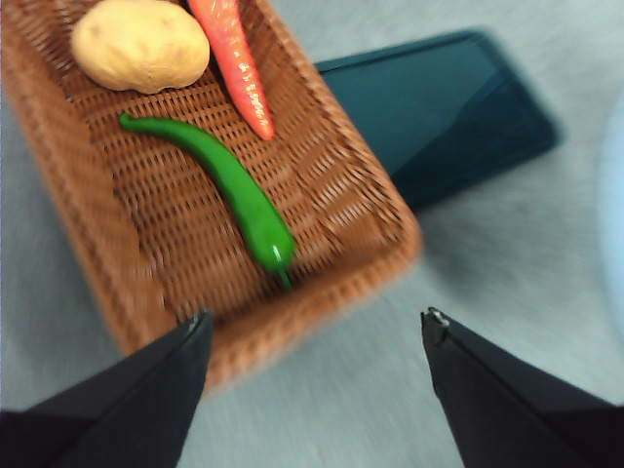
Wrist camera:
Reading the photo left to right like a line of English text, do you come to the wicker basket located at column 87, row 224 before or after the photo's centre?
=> before
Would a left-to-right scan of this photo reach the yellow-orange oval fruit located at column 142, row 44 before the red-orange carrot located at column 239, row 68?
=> yes
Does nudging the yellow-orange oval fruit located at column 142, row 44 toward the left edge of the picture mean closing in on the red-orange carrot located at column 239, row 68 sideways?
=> no
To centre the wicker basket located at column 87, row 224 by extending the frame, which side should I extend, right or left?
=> left
